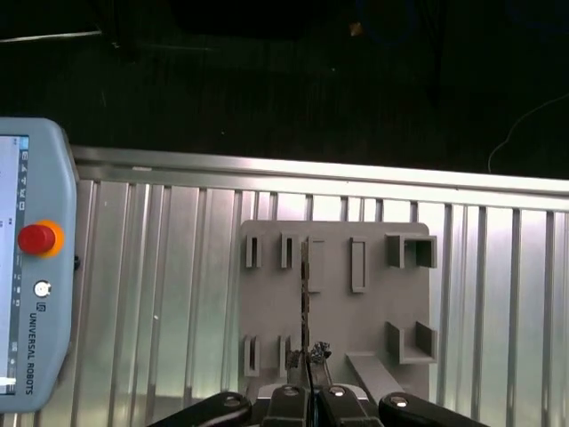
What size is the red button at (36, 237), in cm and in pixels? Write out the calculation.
Actual span ~ 2.9 cm
Endpoints: (36, 224), (36, 254)
Apparent span = 254 - 224 = 30 px
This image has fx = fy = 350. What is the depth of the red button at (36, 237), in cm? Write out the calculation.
Distance = focal length * actual span / apparent span = 350 * 2.9 / 30 = 33.8 cm
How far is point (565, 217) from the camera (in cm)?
40.0
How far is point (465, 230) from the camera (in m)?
0.397
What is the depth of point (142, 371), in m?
0.380
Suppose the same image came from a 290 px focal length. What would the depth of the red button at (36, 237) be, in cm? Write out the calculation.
Distance = focal length * actual span / apparent span = 290 * 2.9 / 30 = 28.0 cm
